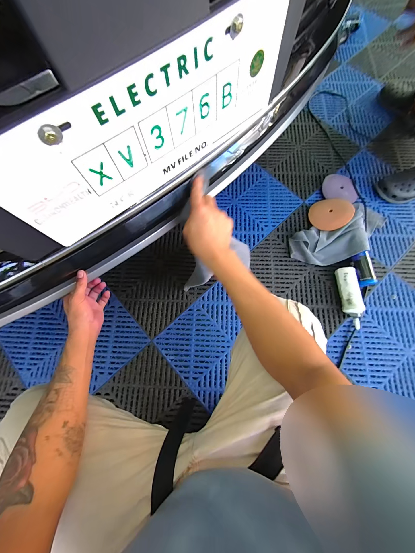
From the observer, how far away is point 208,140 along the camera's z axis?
1.025 ft

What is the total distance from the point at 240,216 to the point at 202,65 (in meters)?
0.635

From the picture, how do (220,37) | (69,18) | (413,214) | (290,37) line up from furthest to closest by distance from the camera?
(413,214) → (290,37) → (220,37) → (69,18)

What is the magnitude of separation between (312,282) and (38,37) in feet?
2.685

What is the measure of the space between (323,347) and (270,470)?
226 millimetres

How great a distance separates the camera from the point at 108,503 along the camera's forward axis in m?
0.311

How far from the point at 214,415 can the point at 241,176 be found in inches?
33.80

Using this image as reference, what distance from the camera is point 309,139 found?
3.094ft

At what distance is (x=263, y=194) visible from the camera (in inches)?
34.33

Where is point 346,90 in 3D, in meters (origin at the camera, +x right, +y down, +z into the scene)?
(0.691, -0.927, 1.038)

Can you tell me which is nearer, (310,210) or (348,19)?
(310,210)

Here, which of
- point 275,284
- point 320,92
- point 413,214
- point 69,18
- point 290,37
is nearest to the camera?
point 69,18

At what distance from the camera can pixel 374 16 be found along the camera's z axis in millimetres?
1216

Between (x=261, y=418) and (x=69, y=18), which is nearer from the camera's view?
(x=69, y=18)

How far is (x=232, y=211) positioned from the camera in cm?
85.0

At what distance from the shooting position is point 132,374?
2.263 feet

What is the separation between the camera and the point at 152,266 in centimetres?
78.8

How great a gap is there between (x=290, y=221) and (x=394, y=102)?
805 mm

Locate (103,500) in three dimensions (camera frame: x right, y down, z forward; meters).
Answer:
(-0.160, 0.345, 0.313)

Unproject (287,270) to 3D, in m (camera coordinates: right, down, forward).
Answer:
(0.300, -0.023, 0.780)

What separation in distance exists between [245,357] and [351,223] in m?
0.672

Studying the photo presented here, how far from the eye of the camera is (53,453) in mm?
274

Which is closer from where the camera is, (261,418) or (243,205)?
(261,418)
